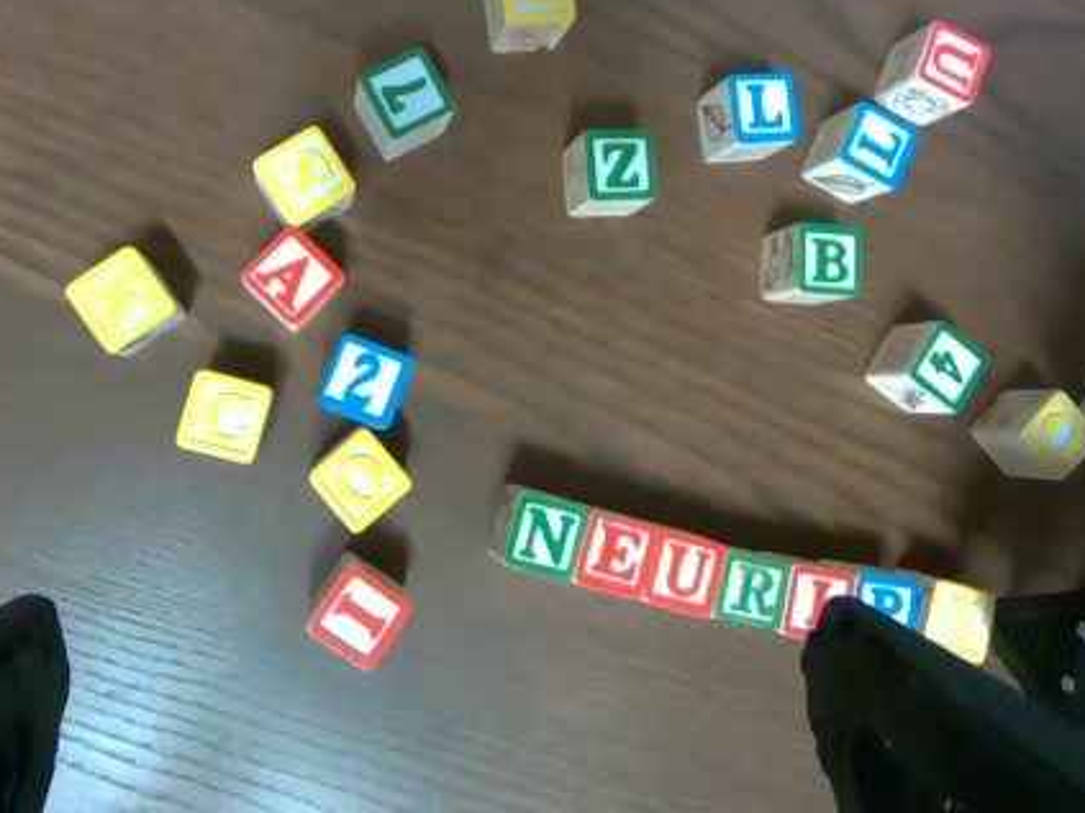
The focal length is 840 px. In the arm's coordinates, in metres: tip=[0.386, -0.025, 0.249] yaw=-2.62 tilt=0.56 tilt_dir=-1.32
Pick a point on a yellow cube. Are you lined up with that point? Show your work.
Yellow cube: at (357, 478)
Going straight down, the gripper lands at: (327, 488)
Error right in the picture ≈ 0.012 m
Error up in the picture ≈ 0.003 m
Picture right, in the arm's axes = (cos(yaw), sin(yaw)) = (cos(-2.62), sin(-2.62)) = (-0.867, -0.498)
Picture up, in the arm's axes = (-sin(yaw), cos(yaw)) = (0.498, -0.867)
Move = error right × picture right + error up × picture up = 0.012 × (-0.867, -0.498) + 0.003 × (0.498, -0.867) = (-0.009, -0.009) m
Goal = tip + move = (0.386, -0.025) + (-0.009, -0.009) = (0.377, -0.034) m
Length of the move = √((-0.009)² + (-0.009)²) = 0.013 m
Lined up (within 0.02 m)? 0.013 < 0.02, so yes
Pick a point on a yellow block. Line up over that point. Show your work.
Yellow block: at (227, 406)
Going straight down, the gripper lands at: (327, 488)
Error right in the picture ≈ -0.038 m
Error up in the picture ≈ 0.031 m
Picture right, in the arm's axes = (cos(yaw), sin(yaw)) = (cos(-2.62), sin(-2.62)) = (-0.867, -0.498)
Picture up, in the arm's axes = (-sin(yaw), cos(yaw)) = (0.498, -0.867)
Move = error right × picture right + error up × picture up = -0.038 × (-0.867, -0.498) + 0.031 × (0.498, -0.867) = (0.048, -0.008) m
Goal = tip + move = (0.386, -0.025) + (0.048, -0.008) = (0.434, -0.033) m
Length of the move = √(0.048² + (-0.008)²) = 0.049 m
Lined up before the move (within 0.02 m)? 0.049 ≥ 0.02, so no
